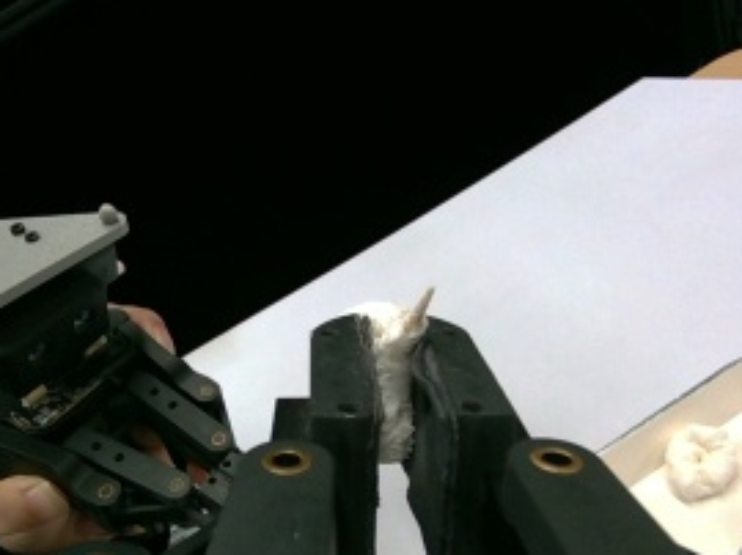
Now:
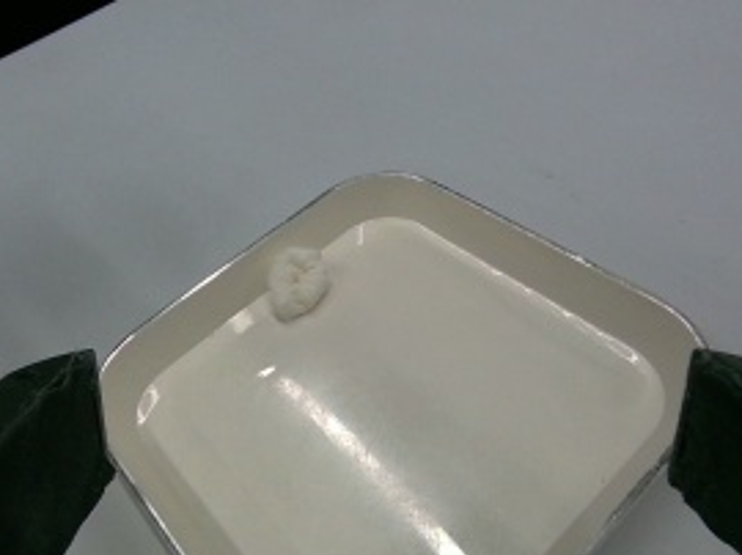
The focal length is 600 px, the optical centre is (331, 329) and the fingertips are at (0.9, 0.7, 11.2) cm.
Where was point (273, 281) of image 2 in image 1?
[673, 459]
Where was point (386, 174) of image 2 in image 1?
out of view
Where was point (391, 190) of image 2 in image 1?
out of view
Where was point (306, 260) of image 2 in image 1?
[711, 438]
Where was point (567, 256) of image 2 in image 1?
out of view
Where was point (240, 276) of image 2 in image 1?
[634, 452]
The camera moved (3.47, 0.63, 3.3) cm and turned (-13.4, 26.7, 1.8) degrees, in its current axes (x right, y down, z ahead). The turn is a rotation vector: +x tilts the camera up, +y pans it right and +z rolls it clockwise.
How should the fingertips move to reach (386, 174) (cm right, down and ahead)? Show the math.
Same point in image 1: out of view, so can't triangulate
Estimated depth ≈ 23.4 cm
Right of the camera = (x - centre x) · depth / focal length = (386 - 331) · 23.4 / 600 = 2.1 cm
Down from the camera = (y - centre y) · depth / focal length = (174 - 329) · 23.4 / 600 = -6.0 cm
Offset = (right, down, depth) - fingertips = (2.1, -6.0, 23.4) - (0.9, 0.7, 11.2) = (1.2, -6.7, 12.2) cm
Between the fingers? no
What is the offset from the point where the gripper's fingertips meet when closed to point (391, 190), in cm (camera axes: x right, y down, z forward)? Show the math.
Same point in image 1: out of view, so can't triangulate
Estimated depth ≈ 23.7 cm
Right of the camera = (x - centre x) · depth / focal length = (391 - 331) · 23.7 / 600 = 2.4 cm
Down from the camera = (y - centre y) · depth / focal length = (190 - 329) · 23.7 / 600 = -5.5 cm
Offset = (right, down, depth) - fingertips = (2.4, -5.5, 23.7) - (0.9, 0.7, 11.2) = (1.5, -6.2, 12.5) cm
Between the fingers? no
